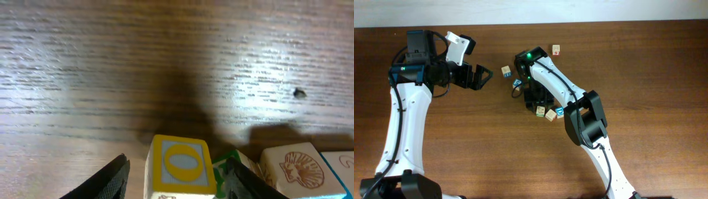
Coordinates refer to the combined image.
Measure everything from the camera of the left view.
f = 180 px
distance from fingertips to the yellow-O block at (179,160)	1.3 cm.
